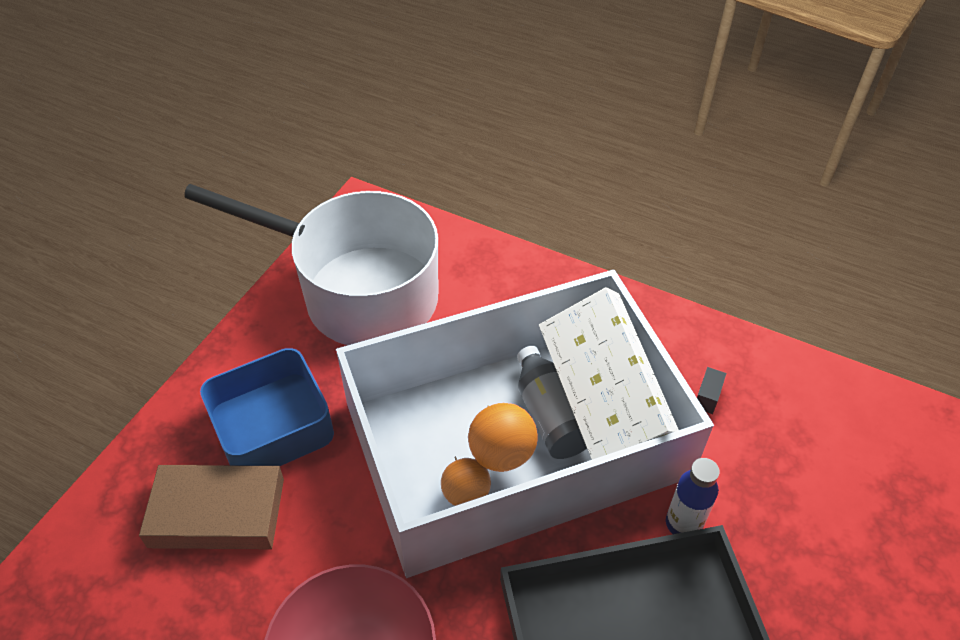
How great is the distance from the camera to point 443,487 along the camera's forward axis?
105.1cm

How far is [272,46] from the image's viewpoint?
282.2 cm

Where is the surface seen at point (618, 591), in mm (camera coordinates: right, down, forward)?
(159, 312, 1012)

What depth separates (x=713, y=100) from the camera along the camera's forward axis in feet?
8.717

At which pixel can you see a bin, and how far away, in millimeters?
(268, 410), 1166 millimeters

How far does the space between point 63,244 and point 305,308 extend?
1285mm

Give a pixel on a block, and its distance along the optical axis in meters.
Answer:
[711, 389], 1.157 meters

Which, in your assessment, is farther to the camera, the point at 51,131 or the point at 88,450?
the point at 51,131

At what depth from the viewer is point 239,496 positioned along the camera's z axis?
3.447 ft

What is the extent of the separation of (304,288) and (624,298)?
0.431 meters

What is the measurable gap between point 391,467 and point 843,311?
1.438m

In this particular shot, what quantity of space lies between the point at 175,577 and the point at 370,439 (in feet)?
0.924

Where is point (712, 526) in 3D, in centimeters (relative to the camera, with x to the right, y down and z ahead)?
(28.2, 25.0, 106.7)

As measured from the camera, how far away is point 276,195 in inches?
93.74

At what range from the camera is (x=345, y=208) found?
1284 millimetres

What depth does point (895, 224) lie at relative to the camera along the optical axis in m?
2.324

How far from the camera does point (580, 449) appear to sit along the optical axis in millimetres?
1118

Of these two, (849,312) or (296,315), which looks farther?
(849,312)

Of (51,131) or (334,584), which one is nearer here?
(334,584)
